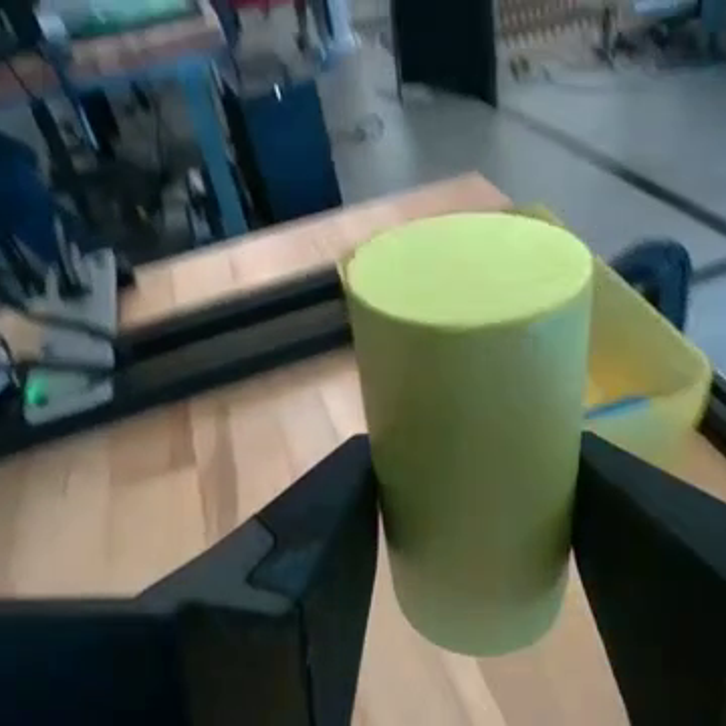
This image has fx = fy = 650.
Give me the width of the yellow block at column 468, row 283, please. Give it in inches. About 1.0in.
I'd like the real length of the yellow block at column 468, row 283, please. Give it in inches. Probably 2.5in.
